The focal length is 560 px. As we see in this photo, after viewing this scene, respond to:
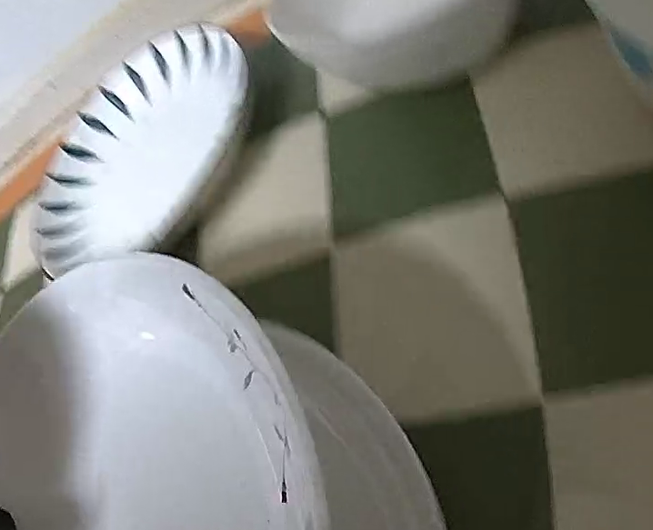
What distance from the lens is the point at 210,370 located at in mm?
178

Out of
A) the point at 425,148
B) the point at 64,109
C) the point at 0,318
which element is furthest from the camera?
the point at 64,109

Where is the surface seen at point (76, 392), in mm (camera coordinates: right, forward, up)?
(-96, 199, -45)

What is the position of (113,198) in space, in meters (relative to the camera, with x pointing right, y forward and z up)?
(-0.141, 0.362, 0.050)

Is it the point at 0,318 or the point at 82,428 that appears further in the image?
the point at 0,318

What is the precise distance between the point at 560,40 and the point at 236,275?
0.195 metres

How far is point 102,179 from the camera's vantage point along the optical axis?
1.239 ft

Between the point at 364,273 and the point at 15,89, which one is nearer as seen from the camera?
the point at 364,273

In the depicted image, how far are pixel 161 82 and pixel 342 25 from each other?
0.505 feet

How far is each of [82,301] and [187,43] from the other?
230 mm

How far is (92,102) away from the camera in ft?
1.276

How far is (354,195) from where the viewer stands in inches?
10.17

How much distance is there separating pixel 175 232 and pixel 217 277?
42 mm

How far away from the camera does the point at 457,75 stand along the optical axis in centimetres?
25.0

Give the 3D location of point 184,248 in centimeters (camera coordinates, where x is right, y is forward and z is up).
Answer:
(-7.7, 30.5, 1.1)

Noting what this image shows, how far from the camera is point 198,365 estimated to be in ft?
0.593

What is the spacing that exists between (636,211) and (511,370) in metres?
0.079

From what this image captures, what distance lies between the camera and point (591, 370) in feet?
0.581

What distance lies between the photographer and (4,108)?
470 millimetres

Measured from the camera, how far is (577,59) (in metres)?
0.229

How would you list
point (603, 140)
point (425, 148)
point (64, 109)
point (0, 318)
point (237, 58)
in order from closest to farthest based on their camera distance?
point (603, 140)
point (425, 148)
point (237, 58)
point (0, 318)
point (64, 109)

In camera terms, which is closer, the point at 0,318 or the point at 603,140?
the point at 603,140

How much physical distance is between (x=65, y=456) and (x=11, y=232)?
1.070 ft
